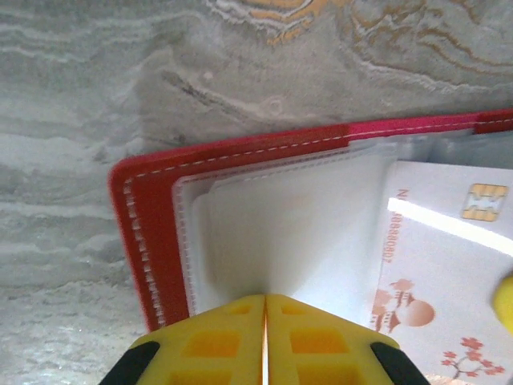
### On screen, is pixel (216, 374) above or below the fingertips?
below

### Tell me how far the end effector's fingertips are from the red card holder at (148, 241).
1.6 in

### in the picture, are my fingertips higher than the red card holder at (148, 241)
no

